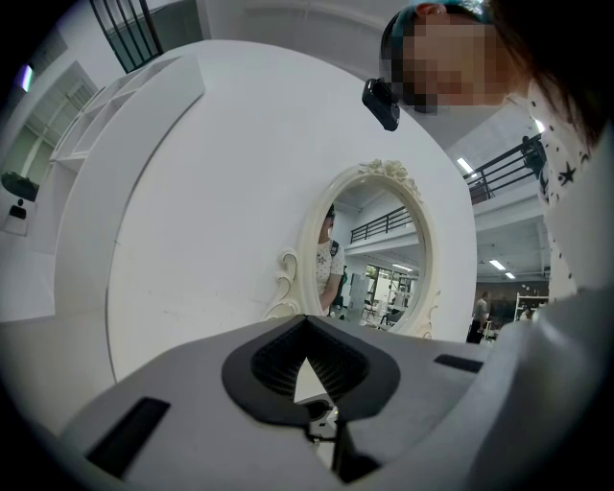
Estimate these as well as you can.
Input: If I'm looking through this camera, how far away is pixel [325, 121]?
Output: Around 0.478 metres.
Input: Tell me if pixel [426, 213] is beyond 1 metre from the camera.
Output: no
Input: Where along the depth axis is pixel [280, 272], counting from the camera?
Output: Depth: 0.369 metres.
